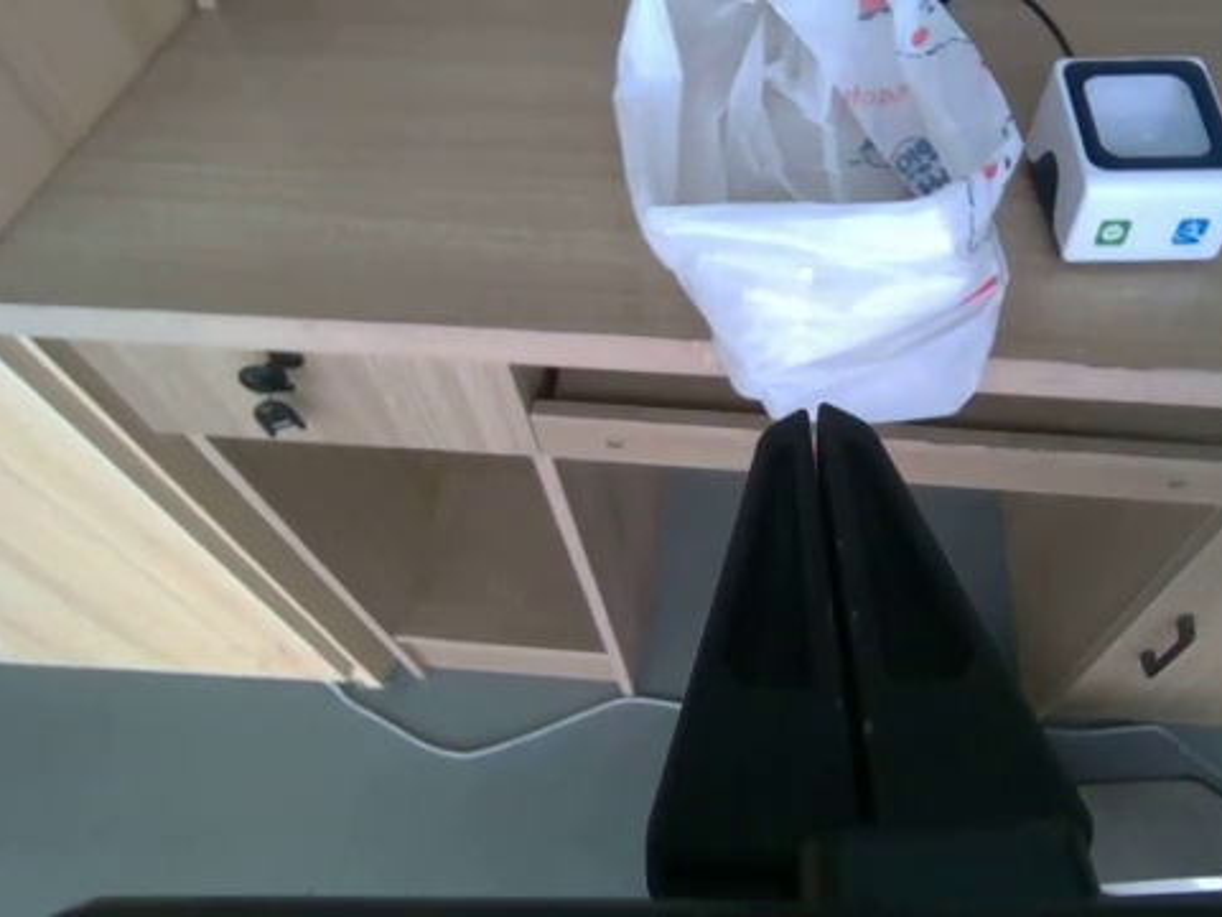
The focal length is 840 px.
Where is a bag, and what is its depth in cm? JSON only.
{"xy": [818, 131], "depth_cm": 52.6}
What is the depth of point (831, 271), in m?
0.362
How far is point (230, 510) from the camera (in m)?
0.686
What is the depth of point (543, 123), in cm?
54.2
